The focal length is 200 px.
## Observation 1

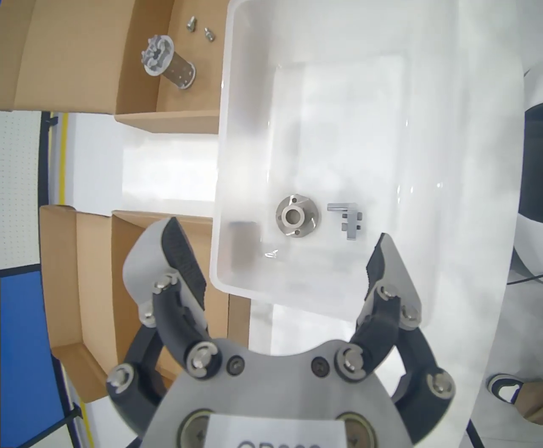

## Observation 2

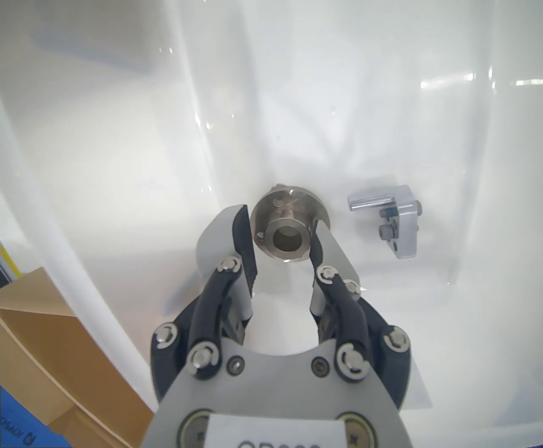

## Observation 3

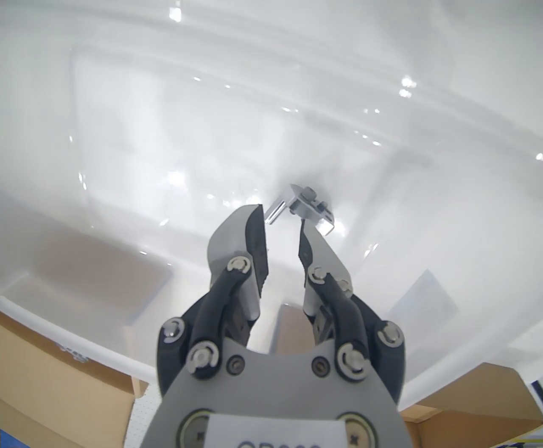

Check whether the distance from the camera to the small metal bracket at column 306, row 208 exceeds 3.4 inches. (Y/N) Y
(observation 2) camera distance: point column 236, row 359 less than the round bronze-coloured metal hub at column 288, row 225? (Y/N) Y
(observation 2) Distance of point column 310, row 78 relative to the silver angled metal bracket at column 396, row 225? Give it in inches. I'd say 4 inches.
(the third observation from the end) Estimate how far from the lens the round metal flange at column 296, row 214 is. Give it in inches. Depth: 10 inches.
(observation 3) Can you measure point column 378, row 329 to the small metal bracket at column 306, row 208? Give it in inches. Estimated: 3 inches.
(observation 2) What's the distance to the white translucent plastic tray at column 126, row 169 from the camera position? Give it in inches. Around 3 inches.
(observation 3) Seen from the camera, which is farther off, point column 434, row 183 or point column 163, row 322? Point column 163, row 322 sits farther back.
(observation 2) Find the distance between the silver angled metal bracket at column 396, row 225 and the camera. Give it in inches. The silver angled metal bracket at column 396, row 225 sits about 4 inches away.
